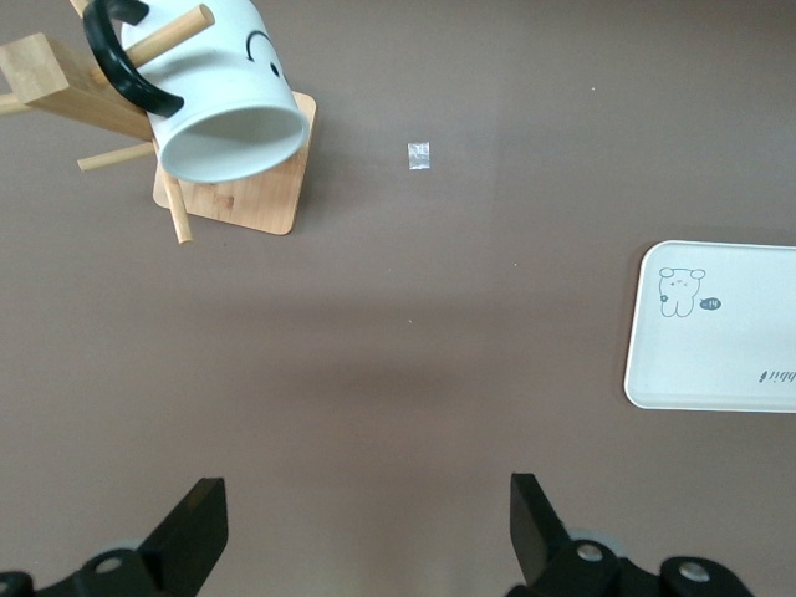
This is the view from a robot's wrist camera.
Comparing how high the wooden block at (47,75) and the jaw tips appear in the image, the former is higher.
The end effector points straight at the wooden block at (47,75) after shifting 157 mm to the left and 164 mm up.
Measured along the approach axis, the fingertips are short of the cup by 115 mm.
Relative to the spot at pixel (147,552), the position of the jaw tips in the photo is higher.
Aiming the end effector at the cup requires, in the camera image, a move up.
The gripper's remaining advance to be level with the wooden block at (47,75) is 76 mm.
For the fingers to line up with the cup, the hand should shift 107 mm to the left.
